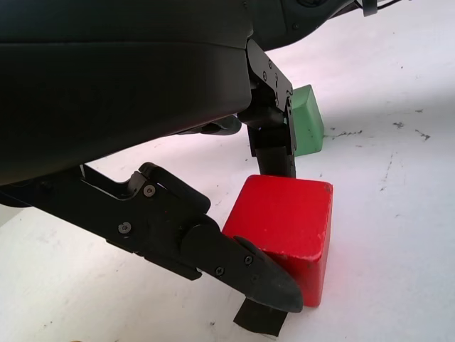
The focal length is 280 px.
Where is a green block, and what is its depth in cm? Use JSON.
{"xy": [308, 126], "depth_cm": 24.2}
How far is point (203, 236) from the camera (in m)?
0.090
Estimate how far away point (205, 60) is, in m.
0.067
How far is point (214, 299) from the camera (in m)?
0.179
